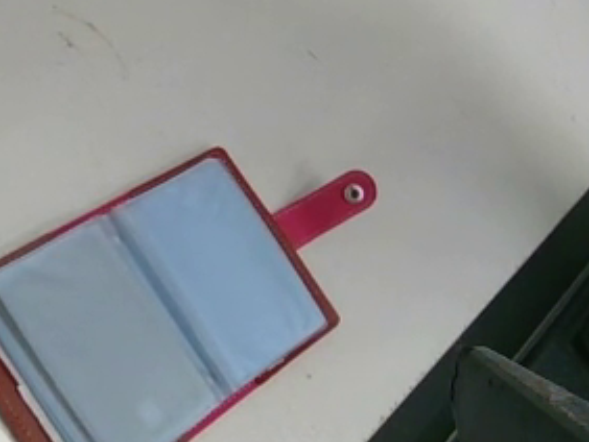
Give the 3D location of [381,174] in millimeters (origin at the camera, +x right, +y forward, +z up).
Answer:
(46, 452, 25)

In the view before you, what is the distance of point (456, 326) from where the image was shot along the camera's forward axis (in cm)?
44.0

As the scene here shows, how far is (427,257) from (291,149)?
95 millimetres

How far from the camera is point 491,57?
1.790 feet

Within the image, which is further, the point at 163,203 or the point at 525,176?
the point at 525,176

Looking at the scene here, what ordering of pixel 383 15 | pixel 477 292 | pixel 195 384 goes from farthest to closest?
pixel 383 15, pixel 477 292, pixel 195 384

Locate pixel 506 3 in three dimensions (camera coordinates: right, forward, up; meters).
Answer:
(0.142, 0.578, 0.147)

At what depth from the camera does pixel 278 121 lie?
0.426m

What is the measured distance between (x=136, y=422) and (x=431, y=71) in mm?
292

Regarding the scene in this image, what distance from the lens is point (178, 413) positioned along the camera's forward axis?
0.325 m

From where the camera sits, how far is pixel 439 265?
45.0 centimetres

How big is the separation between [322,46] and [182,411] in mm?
230

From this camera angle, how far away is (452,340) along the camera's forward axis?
43.4 cm

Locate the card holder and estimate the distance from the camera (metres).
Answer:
[138,326], 0.330 metres

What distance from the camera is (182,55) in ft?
1.339

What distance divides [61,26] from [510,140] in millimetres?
285

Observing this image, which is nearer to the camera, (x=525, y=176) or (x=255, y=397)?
(x=255, y=397)

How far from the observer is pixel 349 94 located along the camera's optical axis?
0.461 m
